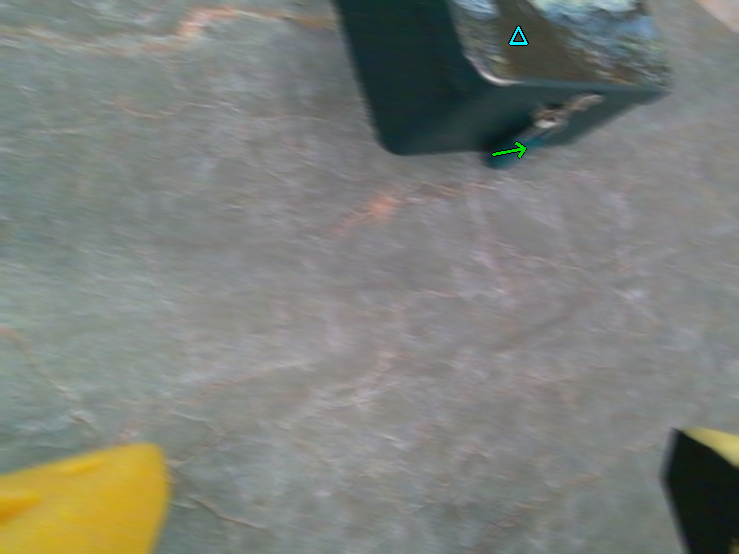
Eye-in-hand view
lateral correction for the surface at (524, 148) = right
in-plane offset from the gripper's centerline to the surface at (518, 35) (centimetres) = right 4.4 and up 6.7
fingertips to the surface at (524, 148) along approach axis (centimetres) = 21.7
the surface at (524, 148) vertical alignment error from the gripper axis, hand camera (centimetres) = up 0.8
